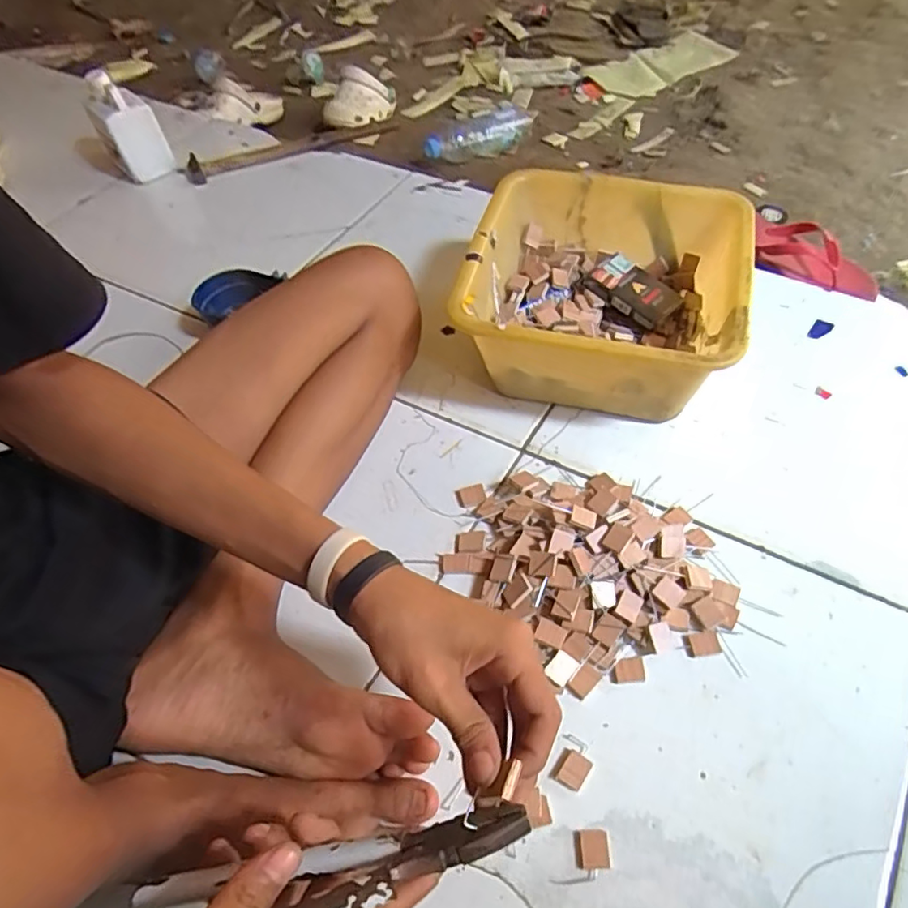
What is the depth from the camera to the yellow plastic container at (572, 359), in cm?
63.1
